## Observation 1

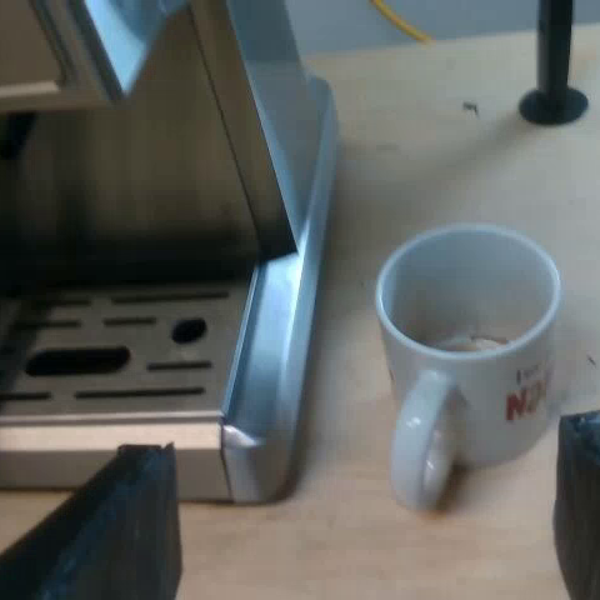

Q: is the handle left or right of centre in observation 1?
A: right
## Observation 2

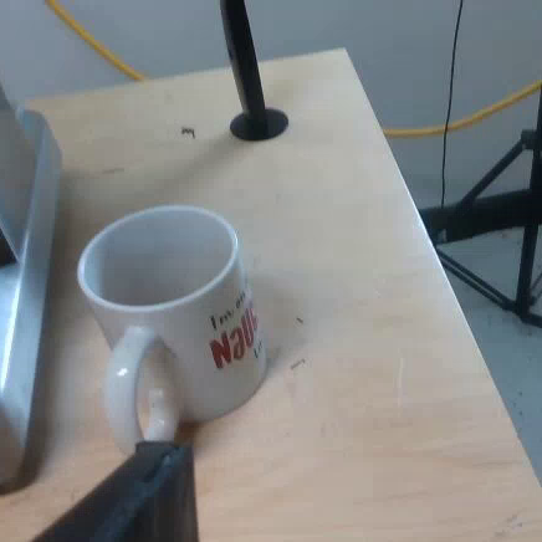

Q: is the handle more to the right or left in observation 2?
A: left
